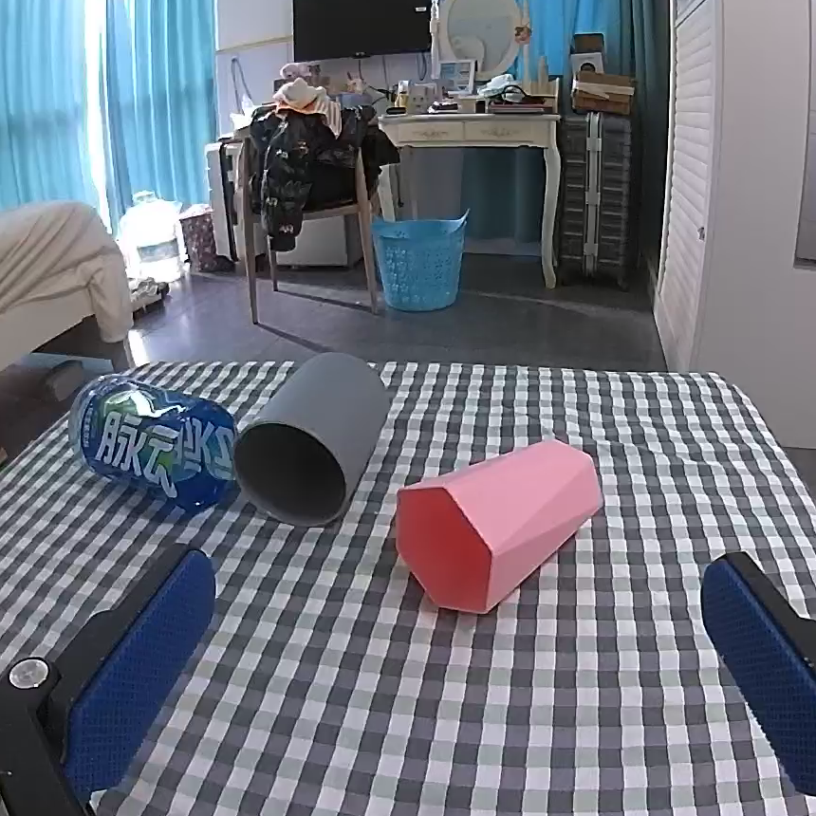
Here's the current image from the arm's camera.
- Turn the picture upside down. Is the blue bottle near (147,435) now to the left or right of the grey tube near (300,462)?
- right
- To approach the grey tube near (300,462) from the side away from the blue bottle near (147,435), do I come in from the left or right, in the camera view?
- right
